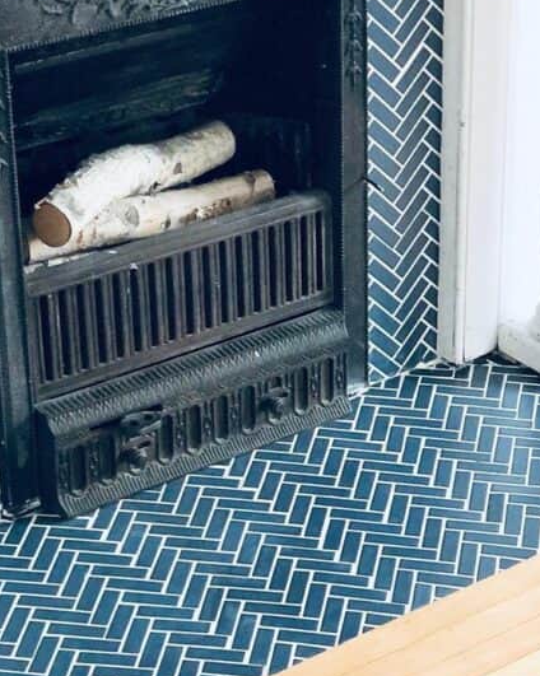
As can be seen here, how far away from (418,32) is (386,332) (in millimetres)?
674

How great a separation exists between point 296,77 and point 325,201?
0.27 metres

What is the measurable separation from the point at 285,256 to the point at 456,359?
54cm

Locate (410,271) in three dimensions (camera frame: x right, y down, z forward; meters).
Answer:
(0.31, -0.15, 4.07)

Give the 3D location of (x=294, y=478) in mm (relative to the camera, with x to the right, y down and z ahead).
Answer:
(51, 283, 3753)

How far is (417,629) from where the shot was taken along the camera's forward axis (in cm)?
333

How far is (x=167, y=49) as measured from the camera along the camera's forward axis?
3.69 m

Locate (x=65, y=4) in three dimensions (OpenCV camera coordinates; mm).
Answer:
(-372, -607, 3341)

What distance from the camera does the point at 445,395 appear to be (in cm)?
404

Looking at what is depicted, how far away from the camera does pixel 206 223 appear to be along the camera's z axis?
3.73m

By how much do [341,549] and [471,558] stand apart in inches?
9.7

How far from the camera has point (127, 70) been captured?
12.0ft

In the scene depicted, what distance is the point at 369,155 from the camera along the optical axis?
388cm

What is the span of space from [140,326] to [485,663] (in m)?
0.98

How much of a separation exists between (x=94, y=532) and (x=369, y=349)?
2.64 feet

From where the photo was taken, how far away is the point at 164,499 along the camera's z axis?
12.2ft

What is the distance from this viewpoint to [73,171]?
364cm

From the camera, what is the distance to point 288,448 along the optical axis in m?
3.85
